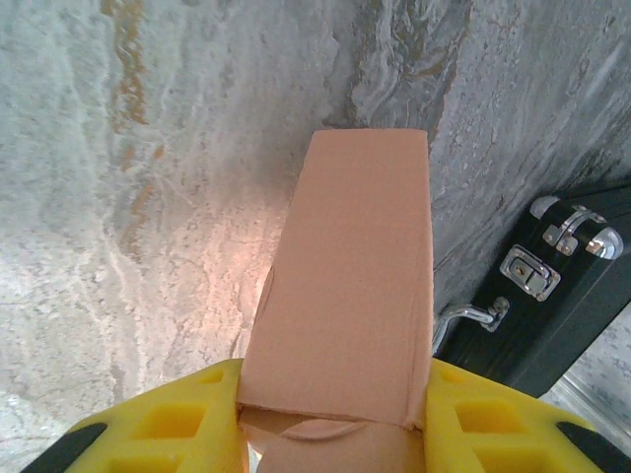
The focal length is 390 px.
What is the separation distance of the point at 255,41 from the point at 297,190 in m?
0.049

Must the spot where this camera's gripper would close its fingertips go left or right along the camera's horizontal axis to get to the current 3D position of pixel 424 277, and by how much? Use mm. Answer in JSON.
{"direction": "right", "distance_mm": 24}

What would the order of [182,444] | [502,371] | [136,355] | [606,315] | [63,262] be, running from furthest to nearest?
[606,315] > [502,371] > [136,355] > [63,262] > [182,444]

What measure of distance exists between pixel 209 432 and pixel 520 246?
28.4 cm

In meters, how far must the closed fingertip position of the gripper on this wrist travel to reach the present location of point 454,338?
0.310

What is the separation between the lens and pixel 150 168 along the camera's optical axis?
0.127 m

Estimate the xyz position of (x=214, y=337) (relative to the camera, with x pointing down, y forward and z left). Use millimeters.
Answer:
(51, 195, 53)

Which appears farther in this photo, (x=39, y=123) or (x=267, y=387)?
(x=39, y=123)

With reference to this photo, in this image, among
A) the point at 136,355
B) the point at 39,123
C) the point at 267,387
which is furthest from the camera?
the point at 136,355

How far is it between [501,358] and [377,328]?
0.945ft

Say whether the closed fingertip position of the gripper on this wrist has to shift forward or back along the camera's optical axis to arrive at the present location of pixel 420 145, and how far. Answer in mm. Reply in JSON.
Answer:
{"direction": "forward", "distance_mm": 31}

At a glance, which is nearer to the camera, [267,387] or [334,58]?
[267,387]

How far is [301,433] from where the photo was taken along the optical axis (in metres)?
0.076

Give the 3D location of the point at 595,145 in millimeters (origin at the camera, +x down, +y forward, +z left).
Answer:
(-71, 294, -212)

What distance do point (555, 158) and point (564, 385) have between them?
2.442 feet

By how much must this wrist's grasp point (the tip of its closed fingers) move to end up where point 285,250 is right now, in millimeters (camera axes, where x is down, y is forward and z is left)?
(-31, 10, 11)

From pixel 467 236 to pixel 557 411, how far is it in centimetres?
21.9

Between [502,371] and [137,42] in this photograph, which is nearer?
[137,42]

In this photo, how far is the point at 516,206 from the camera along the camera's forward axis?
0.285m

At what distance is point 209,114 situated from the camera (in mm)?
126

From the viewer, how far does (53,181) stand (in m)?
0.114

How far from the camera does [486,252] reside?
0.306m

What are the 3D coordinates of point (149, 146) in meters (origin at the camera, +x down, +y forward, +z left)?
(-0.029, 0.123, 0.054)

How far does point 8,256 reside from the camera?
12.0 cm

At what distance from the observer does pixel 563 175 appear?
29.6cm

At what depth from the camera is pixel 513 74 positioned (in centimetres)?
19.4

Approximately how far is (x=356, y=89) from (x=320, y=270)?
8.6cm
